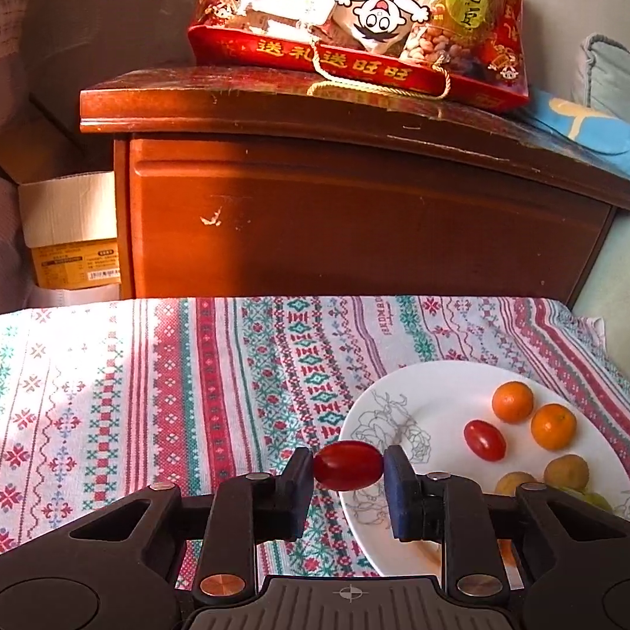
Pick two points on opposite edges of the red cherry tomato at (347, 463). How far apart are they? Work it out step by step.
Real size ~ 1.7 cm
Opposite edges: (347, 441), (349, 491)
Apparent size = sqrt((349 - 347)**2 + (491 - 441)**2) = 50 px
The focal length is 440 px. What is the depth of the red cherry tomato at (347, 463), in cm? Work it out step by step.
Distance = focal length * real size / apparent size = 440 * 1.7 / 50 = 15.0 cm
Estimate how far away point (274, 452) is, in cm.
23.9
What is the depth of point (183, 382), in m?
0.27
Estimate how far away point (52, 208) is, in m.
0.35
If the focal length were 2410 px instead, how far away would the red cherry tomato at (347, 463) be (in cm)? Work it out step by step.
Distance = focal length * real size / apparent size = 2410 * 1.7 / 50 = 81.9 cm
